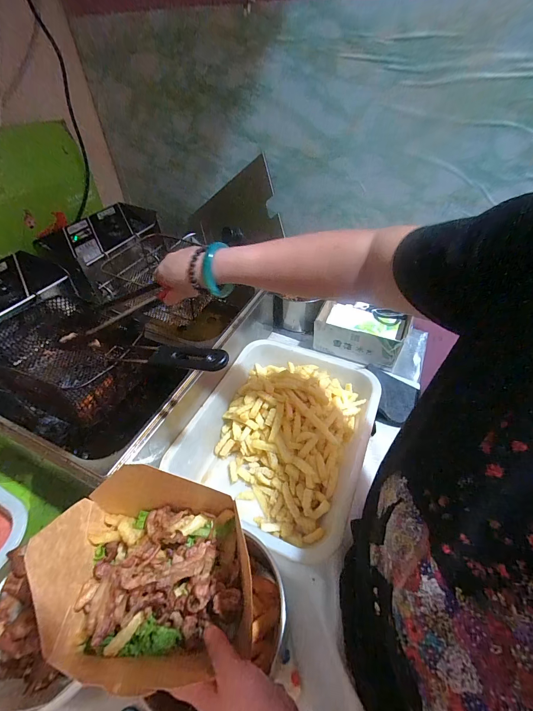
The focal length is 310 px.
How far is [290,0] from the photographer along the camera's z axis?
1.763 ft

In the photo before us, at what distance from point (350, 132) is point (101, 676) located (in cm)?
89.1

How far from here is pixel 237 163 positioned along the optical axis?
83.5cm

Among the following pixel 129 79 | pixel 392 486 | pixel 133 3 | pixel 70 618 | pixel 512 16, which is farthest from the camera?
pixel 129 79

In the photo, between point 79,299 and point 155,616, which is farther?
point 79,299

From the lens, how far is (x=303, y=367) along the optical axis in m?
0.657

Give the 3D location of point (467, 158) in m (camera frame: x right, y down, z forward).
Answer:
(0.380, -0.371, 0.582)

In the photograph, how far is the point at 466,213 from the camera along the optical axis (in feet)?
2.115

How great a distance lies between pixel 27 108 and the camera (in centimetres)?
72.3

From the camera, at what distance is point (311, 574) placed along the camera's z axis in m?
0.455

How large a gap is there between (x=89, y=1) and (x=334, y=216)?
2.554ft

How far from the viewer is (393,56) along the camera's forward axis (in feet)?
1.784

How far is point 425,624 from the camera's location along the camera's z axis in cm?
19.8

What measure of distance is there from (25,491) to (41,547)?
1.083 feet

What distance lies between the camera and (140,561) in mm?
343

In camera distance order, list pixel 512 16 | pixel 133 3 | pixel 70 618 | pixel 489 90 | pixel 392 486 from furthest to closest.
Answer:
pixel 133 3 → pixel 489 90 → pixel 512 16 → pixel 70 618 → pixel 392 486

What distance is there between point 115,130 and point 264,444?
0.979 m

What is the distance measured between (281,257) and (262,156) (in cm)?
54.6

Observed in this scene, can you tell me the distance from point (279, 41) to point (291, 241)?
0.522m

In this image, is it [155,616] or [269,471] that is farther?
[269,471]

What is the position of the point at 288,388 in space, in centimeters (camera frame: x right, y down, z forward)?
(4.3, 6.4, 59.4)

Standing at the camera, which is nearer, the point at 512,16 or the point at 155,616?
the point at 155,616

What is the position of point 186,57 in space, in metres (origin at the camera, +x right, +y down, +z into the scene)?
(-0.180, -0.671, 0.696)
